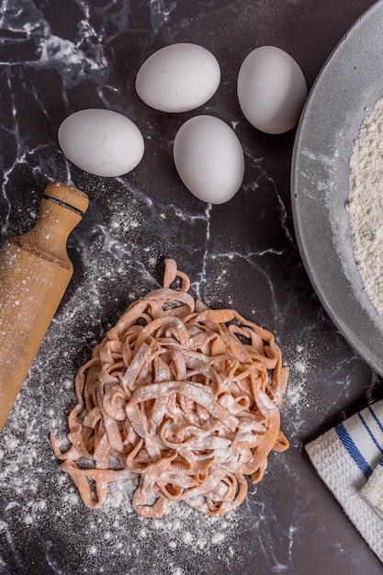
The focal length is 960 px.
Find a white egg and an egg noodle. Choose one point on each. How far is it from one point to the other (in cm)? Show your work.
White egg: pixel (208, 159), depth ~ 59.8 cm
Egg noodle: pixel (175, 404), depth ~ 61.0 cm
Difference across the image ~ 15.5 cm
Depth difference = 61.0 - 59.8 = 1.2 cm
Distance = sqrt(difference across the image**2 + depth difference**2) = sqrt(15.5**2 + 1.2**2) = 15.5 cm
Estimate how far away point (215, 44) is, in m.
0.639
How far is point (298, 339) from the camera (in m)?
0.648
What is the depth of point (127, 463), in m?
0.609
